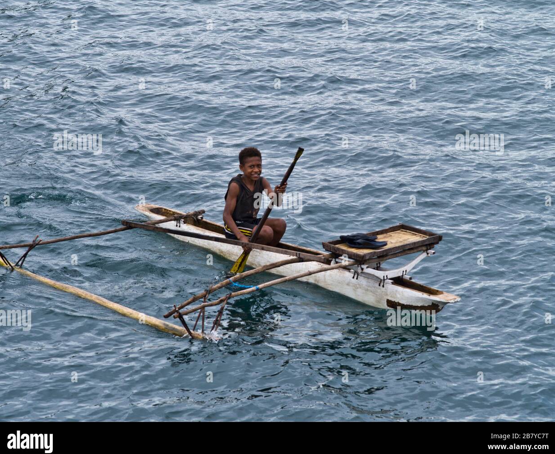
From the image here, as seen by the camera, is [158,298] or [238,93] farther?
[238,93]

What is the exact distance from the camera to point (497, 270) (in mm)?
12128

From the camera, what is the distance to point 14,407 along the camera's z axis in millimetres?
8493

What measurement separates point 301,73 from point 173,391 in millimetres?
14444

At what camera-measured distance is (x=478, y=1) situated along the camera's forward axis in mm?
25786

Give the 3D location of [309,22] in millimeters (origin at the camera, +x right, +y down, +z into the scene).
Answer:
(1114, -7169, 24952)

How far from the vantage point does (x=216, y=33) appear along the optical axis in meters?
24.6

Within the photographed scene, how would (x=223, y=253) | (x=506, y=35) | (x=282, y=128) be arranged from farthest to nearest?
1. (x=506, y=35)
2. (x=282, y=128)
3. (x=223, y=253)

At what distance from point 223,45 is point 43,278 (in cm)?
1376

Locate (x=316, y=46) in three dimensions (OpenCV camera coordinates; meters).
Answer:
(1.29, -5.88, 23.23)

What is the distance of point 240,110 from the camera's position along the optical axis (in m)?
19.3

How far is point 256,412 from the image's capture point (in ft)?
27.5

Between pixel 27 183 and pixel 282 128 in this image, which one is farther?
pixel 282 128

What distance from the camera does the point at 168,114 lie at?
63.0ft

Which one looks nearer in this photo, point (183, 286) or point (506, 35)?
point (183, 286)

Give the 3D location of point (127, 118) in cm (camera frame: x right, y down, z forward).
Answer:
(-399, -290, 1897)

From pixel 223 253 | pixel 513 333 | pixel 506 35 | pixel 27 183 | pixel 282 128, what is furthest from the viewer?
pixel 506 35

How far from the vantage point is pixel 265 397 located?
28.4 feet

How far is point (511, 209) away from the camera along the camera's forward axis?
47.0ft

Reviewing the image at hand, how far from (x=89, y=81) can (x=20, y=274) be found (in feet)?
34.8

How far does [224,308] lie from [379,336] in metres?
2.31

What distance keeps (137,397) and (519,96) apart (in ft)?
47.7

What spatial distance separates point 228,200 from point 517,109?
10201 mm
